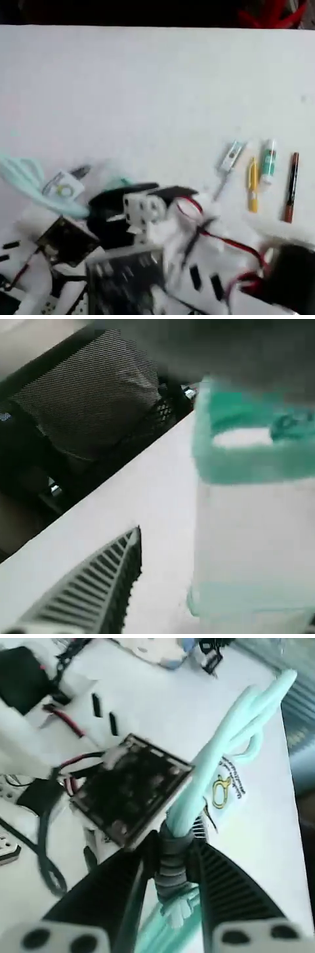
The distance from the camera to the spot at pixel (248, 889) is 10 cm.
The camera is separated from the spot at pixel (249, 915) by 8 cm.
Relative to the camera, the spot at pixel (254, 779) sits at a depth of 53 cm.
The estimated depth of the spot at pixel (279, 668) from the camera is 71 cm.
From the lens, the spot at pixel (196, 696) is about 53 cm away.
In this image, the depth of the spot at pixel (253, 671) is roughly 65 cm.
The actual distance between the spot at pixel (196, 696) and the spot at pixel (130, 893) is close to 49 cm.
